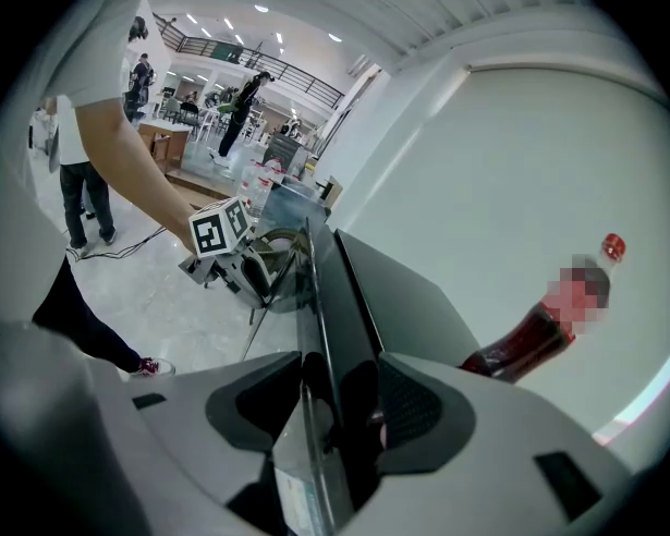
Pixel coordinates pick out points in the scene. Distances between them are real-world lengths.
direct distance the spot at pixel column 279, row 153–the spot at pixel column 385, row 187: 186 centimetres
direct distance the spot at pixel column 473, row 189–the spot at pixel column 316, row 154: 510 centimetres
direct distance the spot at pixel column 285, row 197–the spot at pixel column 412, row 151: 101 centimetres
